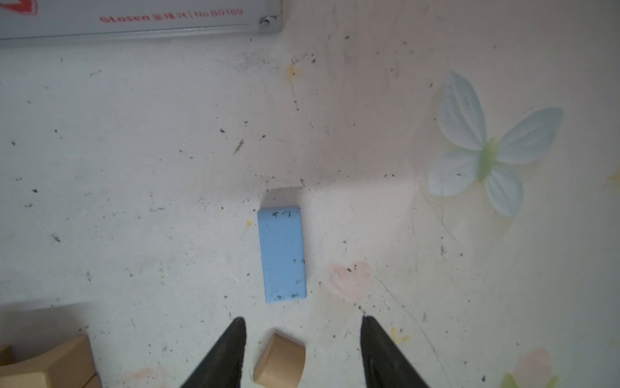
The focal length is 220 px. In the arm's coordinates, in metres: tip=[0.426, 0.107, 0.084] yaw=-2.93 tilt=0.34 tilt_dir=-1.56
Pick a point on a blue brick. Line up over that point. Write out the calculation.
Blue brick: at (281, 237)
Going straight down, the gripper lands at: (295, 273)
Error right in the image ≈ -0.010 m
Error up in the image ≈ 0.024 m
Image right, in the arm's axes = (cos(yaw), sin(yaw)) = (cos(-2.93), sin(-2.93)) = (-0.978, -0.210)
Image up, in the arm's axes = (-sin(yaw), cos(yaw)) = (0.210, -0.978)
Move = error right × image right + error up × image up = -0.010 × (-0.978, -0.210) + 0.024 × (0.210, -0.978) = (0.015, -0.021) m
Target = tip + move = (0.426, 0.107) + (0.015, -0.021) = (0.441, 0.086) m
Distance to move = √(0.015² + (-0.021)²) = 0.026 m
Lined up already (within 0.02 m)? 0.026 ≥ 0.02, so no
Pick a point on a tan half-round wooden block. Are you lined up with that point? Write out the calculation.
Tan half-round wooden block: at (278, 371)
Going straight down, the gripper lands at: (295, 273)
Error right in the image ≈ -0.013 m
Error up in the image ≈ -0.067 m
Image right, in the arm's axes = (cos(yaw), sin(yaw)) = (cos(-2.93), sin(-2.93)) = (-0.978, -0.210)
Image up, in the arm's axes = (-sin(yaw), cos(yaw)) = (0.210, -0.978)
Move = error right × image right + error up × image up = -0.013 × (-0.978, -0.210) + (-0.067) × (0.210, -0.978) = (-0.001, 0.068) m
Target = tip + move = (0.426, 0.107) + (-0.001, 0.068) = (0.425, 0.175) m
Distance to move = √((-0.001)² + 0.068²) = 0.068 m
Lined up (within 0.02 m)? 0.068 ≥ 0.02, so no
